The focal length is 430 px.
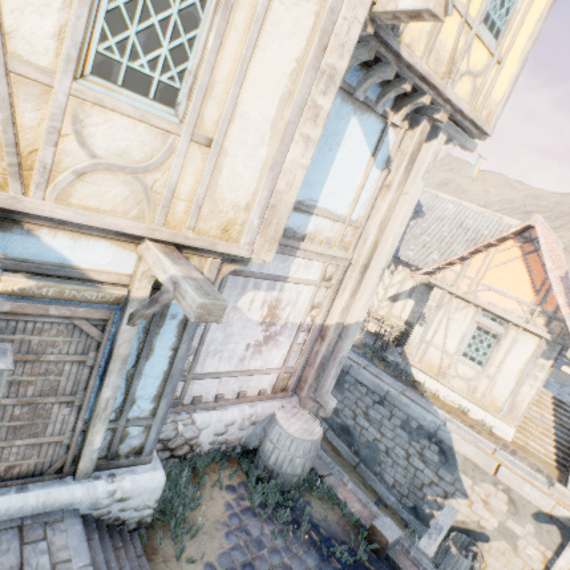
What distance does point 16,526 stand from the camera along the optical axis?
4.50 metres

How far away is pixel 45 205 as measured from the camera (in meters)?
3.48

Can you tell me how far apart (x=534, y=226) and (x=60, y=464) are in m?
12.0

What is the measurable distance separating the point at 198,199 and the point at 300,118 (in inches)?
54.4

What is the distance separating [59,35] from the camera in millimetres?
3099

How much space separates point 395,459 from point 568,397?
262 inches

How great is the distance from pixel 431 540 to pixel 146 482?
16.8ft

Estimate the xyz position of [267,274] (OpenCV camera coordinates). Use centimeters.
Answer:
(-26, -17, 665)

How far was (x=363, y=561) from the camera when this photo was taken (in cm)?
662

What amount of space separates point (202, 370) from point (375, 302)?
12.5 metres

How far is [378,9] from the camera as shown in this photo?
14.6 ft

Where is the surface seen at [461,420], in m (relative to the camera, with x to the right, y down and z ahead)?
(5.45, 4.15, 12.92)

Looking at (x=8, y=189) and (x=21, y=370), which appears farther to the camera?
(x=21, y=370)

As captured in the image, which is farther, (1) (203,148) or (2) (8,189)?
(1) (203,148)

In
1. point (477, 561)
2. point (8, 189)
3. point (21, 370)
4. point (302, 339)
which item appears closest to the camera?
point (8, 189)

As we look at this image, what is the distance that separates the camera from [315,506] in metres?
7.34

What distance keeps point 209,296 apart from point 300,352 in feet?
16.5

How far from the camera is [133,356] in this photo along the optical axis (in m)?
4.81

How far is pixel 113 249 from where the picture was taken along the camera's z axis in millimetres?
4174

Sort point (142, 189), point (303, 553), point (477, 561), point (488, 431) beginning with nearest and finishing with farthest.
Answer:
1. point (142, 189)
2. point (303, 553)
3. point (477, 561)
4. point (488, 431)

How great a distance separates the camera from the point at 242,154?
425 centimetres

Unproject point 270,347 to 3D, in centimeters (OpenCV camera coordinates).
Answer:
(-24, 109, 752)

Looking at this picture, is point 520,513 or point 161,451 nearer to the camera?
point 161,451
